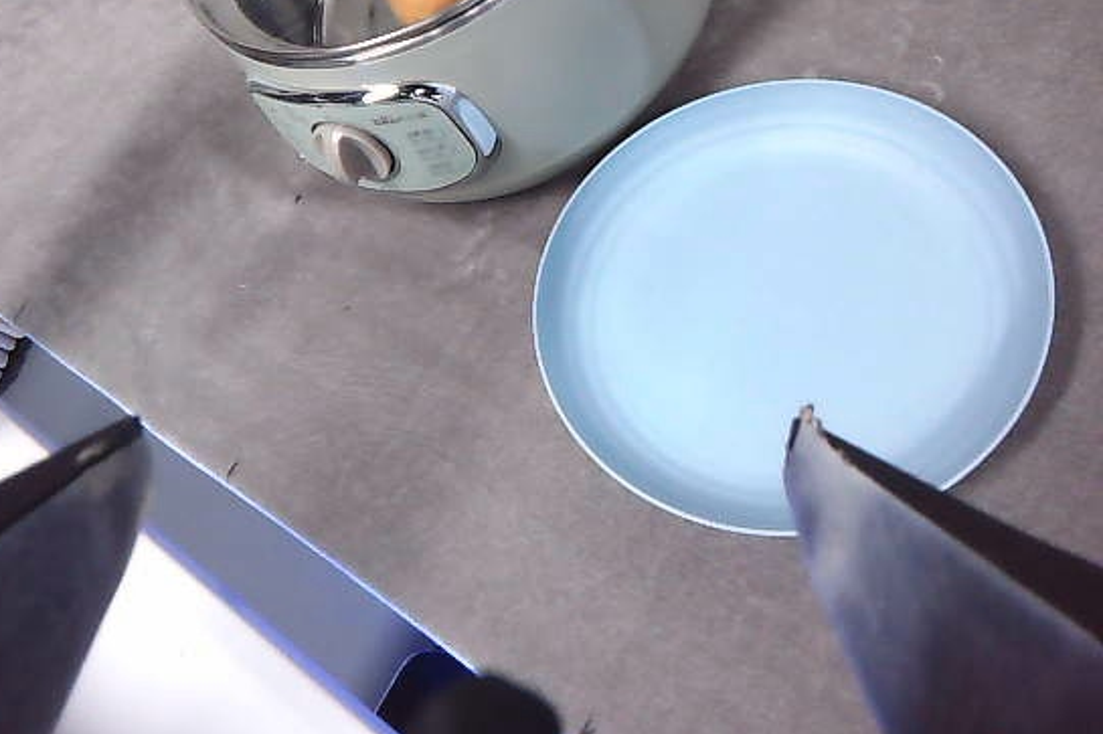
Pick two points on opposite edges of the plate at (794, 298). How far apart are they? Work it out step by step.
Actual size ≈ 19.9 cm
Edge pixels: (543, 378), (1042, 225)
Apparent size = √((1042 − 543)² + (378 − 225)²) = 522 px
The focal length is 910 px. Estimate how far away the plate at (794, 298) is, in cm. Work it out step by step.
Distance = focal length × actual size / apparent size = 910 × 19.9 / 522 = 34.7 cm
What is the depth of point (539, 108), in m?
0.395
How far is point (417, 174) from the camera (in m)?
0.418
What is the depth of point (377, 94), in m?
0.376
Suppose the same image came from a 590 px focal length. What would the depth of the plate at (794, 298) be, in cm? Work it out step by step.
Distance = focal length × actual size / apparent size = 590 × 19.9 / 522 = 22.5 cm
